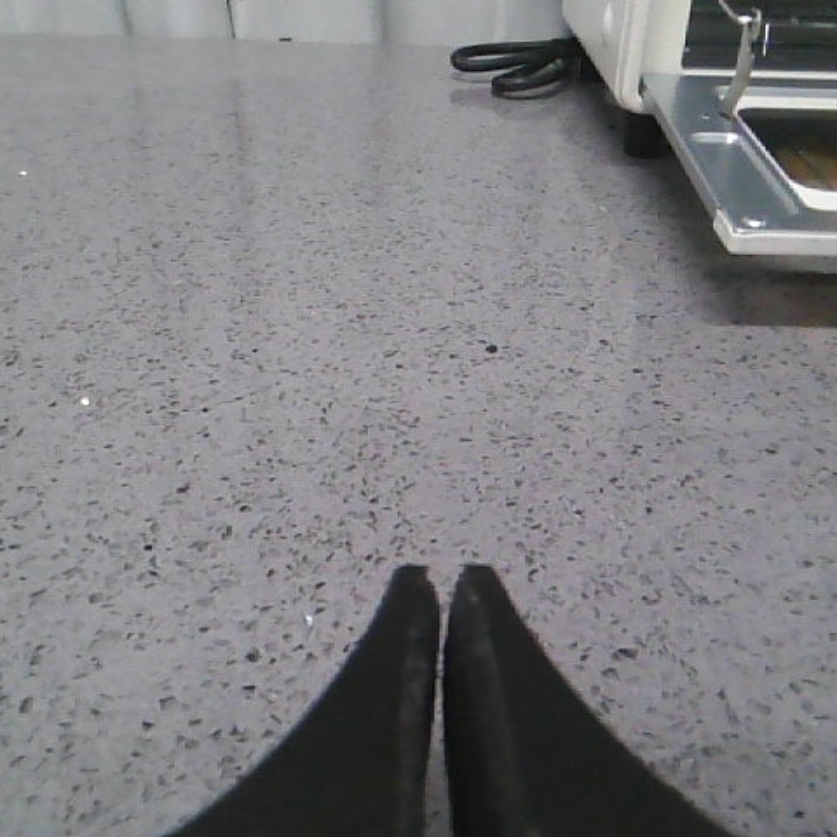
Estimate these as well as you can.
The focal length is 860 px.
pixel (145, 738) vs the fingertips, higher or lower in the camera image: lower
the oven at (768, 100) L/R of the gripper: right
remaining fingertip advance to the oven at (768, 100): 0.28m
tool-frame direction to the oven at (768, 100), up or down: up
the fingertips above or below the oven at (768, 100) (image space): below
